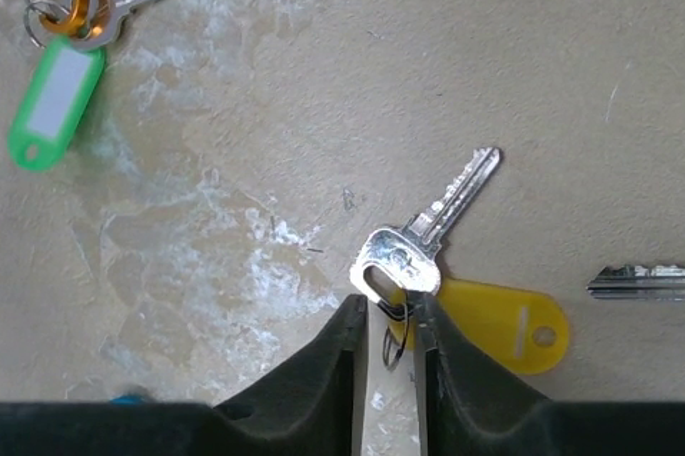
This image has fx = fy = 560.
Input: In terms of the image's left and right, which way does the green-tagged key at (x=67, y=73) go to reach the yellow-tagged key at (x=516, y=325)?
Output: Right.
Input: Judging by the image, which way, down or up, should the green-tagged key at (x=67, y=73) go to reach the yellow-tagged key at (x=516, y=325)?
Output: Down.
